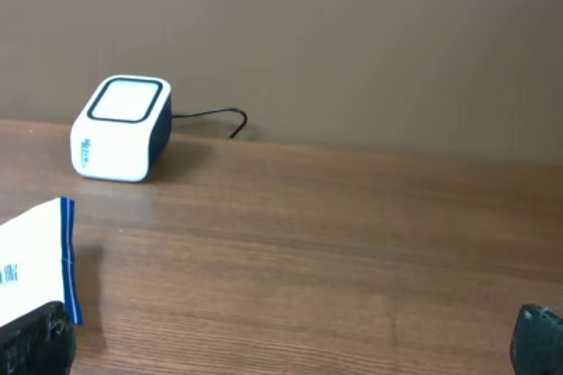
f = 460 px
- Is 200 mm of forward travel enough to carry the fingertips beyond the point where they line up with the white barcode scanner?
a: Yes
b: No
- b
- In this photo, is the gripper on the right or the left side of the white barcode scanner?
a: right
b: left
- a
